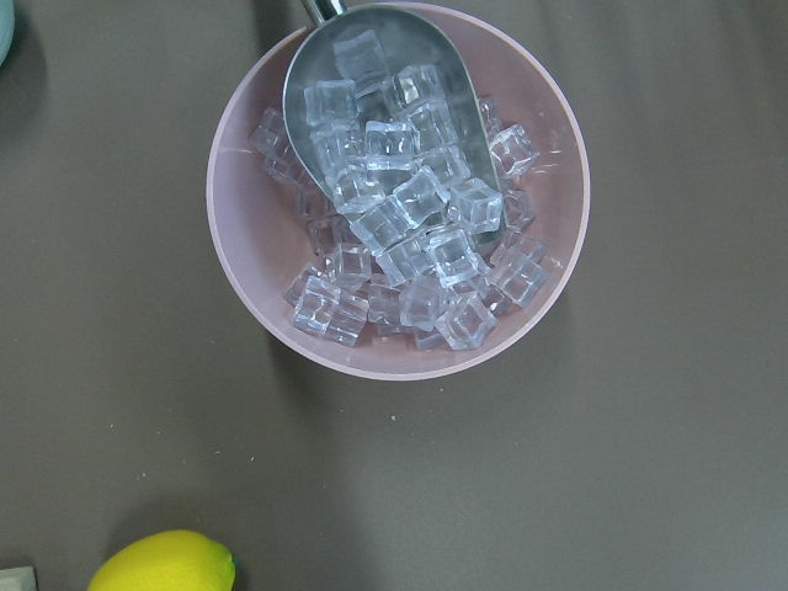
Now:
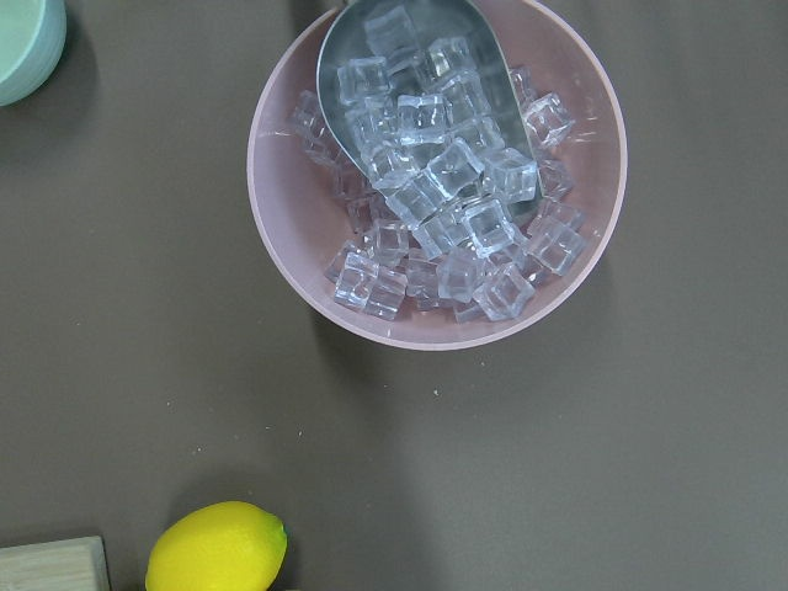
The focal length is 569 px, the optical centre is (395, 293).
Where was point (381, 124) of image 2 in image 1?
[347, 148]
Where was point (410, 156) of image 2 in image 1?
[376, 182]
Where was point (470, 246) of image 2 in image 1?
[434, 275]
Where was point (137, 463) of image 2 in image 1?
[75, 489]
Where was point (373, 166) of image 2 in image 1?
[338, 190]
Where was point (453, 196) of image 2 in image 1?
[419, 224]
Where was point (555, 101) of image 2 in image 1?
[520, 132]
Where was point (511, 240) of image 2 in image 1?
[475, 270]
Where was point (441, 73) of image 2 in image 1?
[410, 100]
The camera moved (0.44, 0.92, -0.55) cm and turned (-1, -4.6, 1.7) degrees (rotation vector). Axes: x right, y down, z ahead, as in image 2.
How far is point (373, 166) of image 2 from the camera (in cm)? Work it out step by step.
In image 1: (338, 190)
Lens distortion: small
Corrected for the turn = (338, 190) rotated by (1, 4.6, -1.7) degrees = (381, 181)
Shift in y = 181 - 166 = 15 px
Pixels from centre = 181 - 293 = -112 px
Depth = (focal length × move down - pixels from centre × move ahead) / shift = (569 × 0.92 - (-112) × (-0.55)) / 15 = (523.48 - 61.6) / 15 = 461.88 / 15 = 30.8 cm
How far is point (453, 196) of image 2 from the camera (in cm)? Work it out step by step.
In image 1: (419, 224)
Lens distortion: small
Corrected for the turn = (419, 224) rotated by (1, 4.6, -1.7) degrees = (463, 212)
Shift in y = 212 - 196 = 16 px
Pixels from centre = 212 - 293 = -81 px
Depth = (focal length × move down - pixels from centre × move ahead) / shift = (569 × 0.92 - (-81) × (-0.55)) / 16 = (523.48 - 44.55) / 16 = 478.93 / 16 = 29.9 cm
